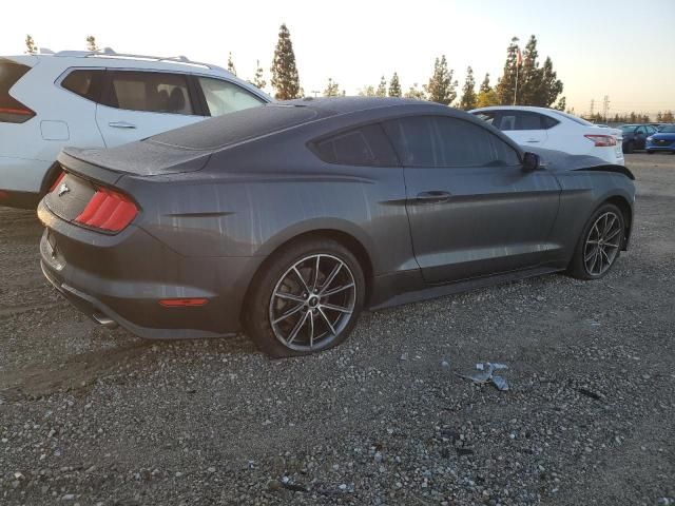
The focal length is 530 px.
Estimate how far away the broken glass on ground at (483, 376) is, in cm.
302.5
